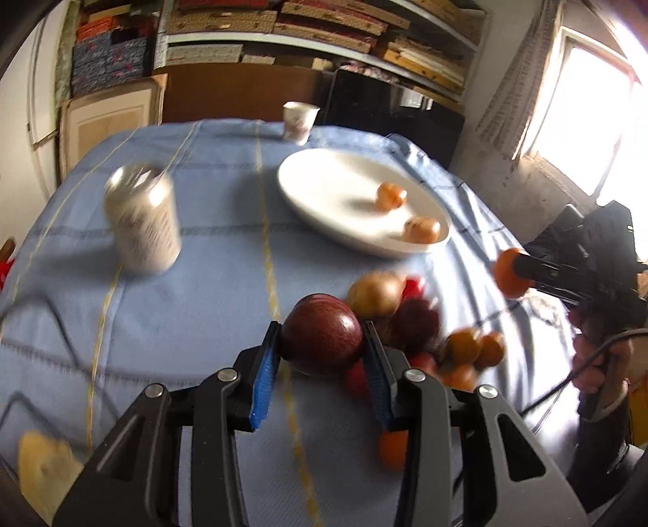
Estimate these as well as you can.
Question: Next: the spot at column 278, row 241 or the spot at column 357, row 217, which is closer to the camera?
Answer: the spot at column 278, row 241

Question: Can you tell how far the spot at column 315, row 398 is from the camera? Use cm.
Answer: 16.4 cm

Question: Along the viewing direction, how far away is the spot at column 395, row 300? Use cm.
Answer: 20.2 cm

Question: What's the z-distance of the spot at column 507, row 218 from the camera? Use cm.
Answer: 124.3 cm

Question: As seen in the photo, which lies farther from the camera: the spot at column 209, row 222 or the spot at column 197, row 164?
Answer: the spot at column 197, row 164

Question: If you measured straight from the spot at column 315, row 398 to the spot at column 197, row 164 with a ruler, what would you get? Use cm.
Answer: 38.2 cm

